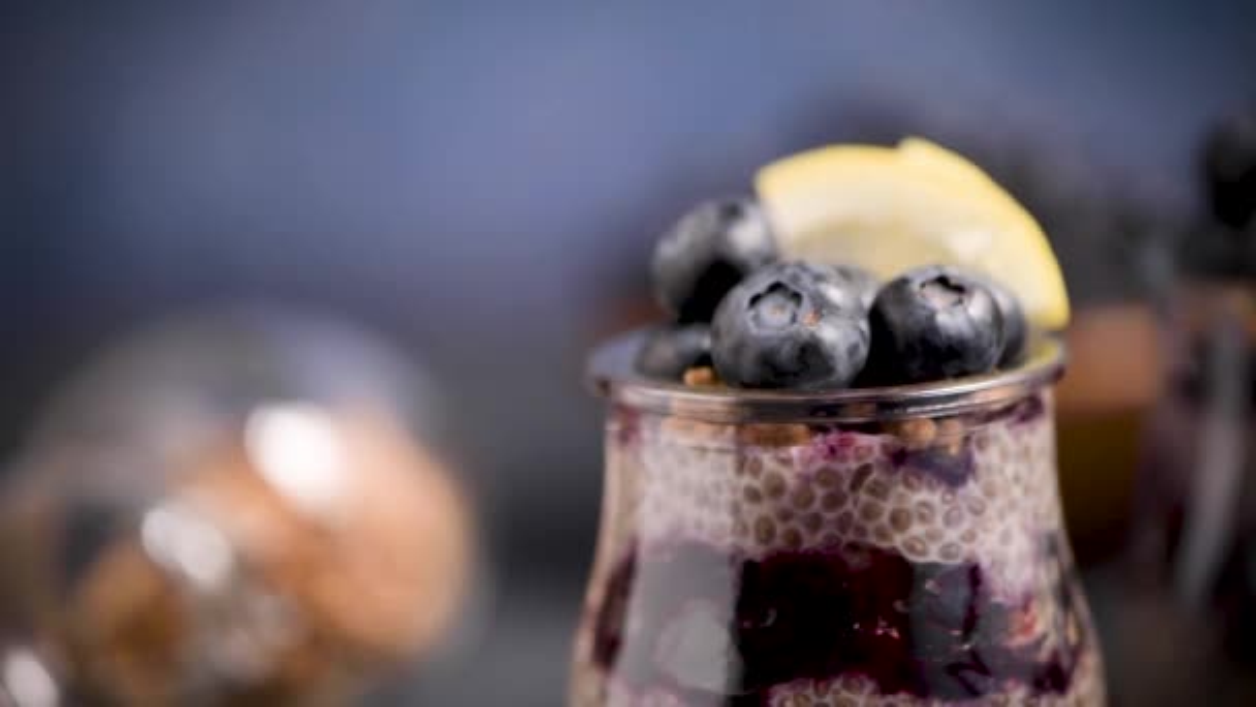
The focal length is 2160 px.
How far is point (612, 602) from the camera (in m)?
0.251
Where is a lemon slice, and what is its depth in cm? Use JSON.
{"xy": [912, 218], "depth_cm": 25.8}
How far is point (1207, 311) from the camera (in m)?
0.309
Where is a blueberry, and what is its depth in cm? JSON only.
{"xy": [790, 329], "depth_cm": 23.1}
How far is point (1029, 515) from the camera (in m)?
0.241
